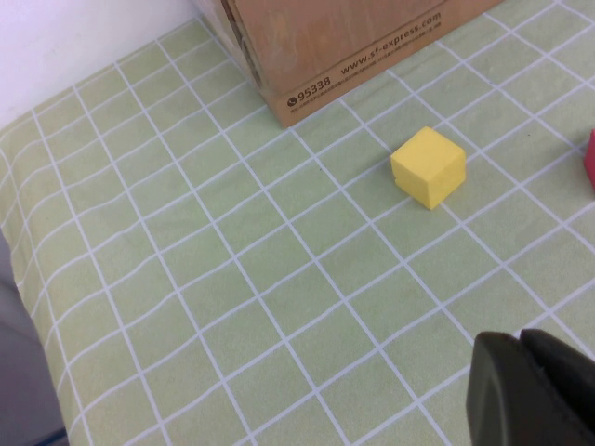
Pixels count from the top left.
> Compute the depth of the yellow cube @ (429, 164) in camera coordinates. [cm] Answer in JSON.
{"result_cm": 37.9}
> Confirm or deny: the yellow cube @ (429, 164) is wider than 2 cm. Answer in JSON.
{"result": true}
